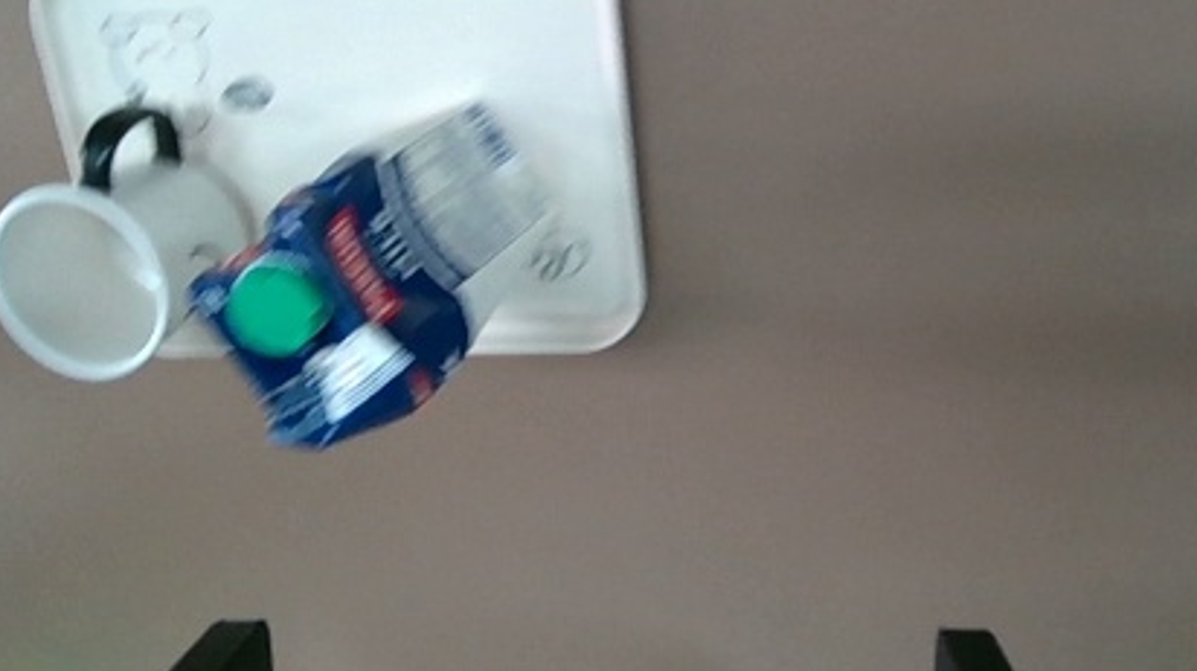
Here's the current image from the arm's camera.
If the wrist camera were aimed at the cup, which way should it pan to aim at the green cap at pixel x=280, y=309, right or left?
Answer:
right
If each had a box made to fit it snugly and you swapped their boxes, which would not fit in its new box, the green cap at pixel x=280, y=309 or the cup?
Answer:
the cup
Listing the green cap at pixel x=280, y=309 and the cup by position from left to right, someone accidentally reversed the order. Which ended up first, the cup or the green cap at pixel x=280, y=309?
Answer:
the green cap
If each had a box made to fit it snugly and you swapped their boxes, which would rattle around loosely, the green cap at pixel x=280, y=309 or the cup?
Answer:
the green cap
